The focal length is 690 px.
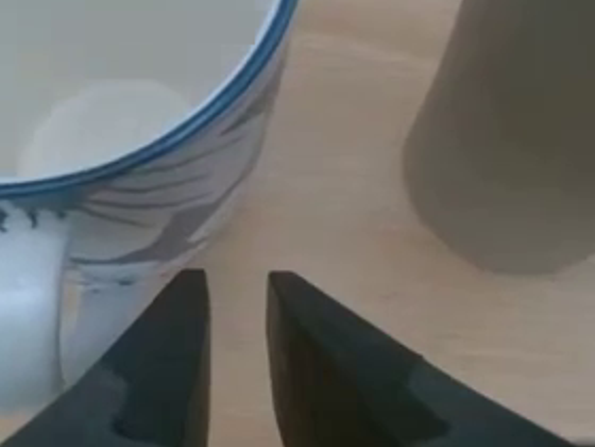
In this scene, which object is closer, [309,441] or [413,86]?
[309,441]

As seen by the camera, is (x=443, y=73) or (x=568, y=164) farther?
(x=443, y=73)

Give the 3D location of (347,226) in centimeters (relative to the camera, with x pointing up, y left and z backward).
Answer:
(-0.1, -1.3, -19.8)

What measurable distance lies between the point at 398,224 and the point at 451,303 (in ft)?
0.08

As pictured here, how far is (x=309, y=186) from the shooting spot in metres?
0.20

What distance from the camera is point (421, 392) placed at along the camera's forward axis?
0.07 meters

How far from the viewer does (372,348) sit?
79mm

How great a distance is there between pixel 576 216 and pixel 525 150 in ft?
0.08

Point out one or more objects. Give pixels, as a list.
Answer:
- white mug (28, 60)

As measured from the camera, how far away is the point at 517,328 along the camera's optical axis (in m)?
0.19

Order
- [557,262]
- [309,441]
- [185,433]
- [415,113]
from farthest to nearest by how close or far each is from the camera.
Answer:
[415,113], [557,262], [309,441], [185,433]

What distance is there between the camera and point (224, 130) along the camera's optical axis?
10.1 cm

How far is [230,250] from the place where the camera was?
0.635 feet

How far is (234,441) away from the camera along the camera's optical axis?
178mm

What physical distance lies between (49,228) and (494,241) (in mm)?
116

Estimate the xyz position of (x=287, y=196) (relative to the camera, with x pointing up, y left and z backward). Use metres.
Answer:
(0.008, 0.003, -0.200)

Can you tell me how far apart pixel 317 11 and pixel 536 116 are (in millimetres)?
115

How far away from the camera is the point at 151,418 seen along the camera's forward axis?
6.2cm
